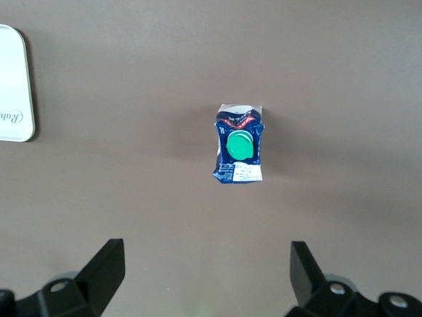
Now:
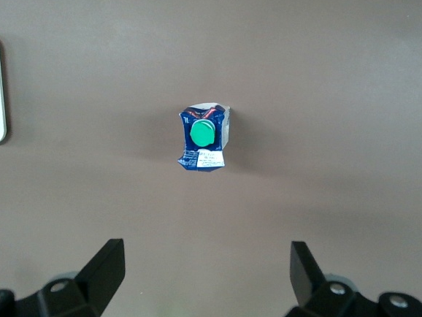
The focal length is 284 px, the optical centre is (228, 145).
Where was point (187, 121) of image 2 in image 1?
[223, 132]
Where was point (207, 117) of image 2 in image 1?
[244, 127]
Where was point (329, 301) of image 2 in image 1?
on the gripper
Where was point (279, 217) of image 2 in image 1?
[311, 221]
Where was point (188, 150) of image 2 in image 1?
[223, 163]
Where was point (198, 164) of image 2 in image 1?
[235, 178]
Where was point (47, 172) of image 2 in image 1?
[75, 170]
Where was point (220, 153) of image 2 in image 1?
[258, 166]
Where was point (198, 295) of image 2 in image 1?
[225, 293]
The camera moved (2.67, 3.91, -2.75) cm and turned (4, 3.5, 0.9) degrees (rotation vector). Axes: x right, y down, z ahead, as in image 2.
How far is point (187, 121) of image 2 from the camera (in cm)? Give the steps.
Same point in image 1: (223, 132)
Lens distortion: small
With the camera's turn undone = (223, 132) rotated by (-4, -3.5, -0.9) degrees = (206, 152)
Shift in y = 152 - 121 = 31 px
Pixels from centre = 152 - 145 = 7 px
Depth = (focal length · move down - pixels from centre · move ahead) / shift = (284 · 3.91 - 7 · (-2.75)) / 31 = (1110.44 - (-19.25)) / 31 = 1129.69 / 31 = 36.4 cm
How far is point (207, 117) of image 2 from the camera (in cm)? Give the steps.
Same point in image 1: (244, 127)
Lens distortion: small
With the camera's turn undone = (244, 127) rotated by (-4, -3.5, -0.9) degrees = (226, 147)
Shift in y = 147 - 117 = 30 px
Pixels from centre = 147 - 145 = 2 px
Depth = (focal length · move down - pixels from centre · move ahead) / shift = (284 · 3.91 - 2 · (-2.75)) / 30 = (1110.44 - (-5.5)) / 30 = 1115.94 / 30 = 37.2 cm
